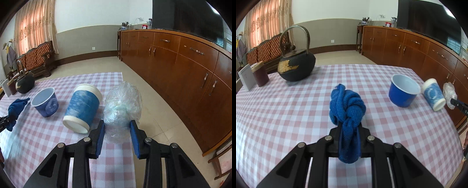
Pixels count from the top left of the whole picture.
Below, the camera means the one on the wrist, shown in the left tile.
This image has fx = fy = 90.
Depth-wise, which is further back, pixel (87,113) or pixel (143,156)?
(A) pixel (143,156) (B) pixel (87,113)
(B) pixel (87,113)

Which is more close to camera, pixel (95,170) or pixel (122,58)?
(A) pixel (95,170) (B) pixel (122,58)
(A) pixel (95,170)

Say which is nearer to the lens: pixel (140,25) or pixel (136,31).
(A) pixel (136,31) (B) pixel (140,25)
(A) pixel (136,31)

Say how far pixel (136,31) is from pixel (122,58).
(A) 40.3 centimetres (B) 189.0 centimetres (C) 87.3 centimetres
(C) 87.3 centimetres

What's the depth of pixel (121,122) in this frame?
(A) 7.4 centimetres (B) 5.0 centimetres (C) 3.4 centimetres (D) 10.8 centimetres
(D) 10.8 centimetres

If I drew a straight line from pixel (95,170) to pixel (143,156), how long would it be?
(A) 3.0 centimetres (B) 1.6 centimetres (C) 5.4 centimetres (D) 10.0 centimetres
(D) 10.0 centimetres

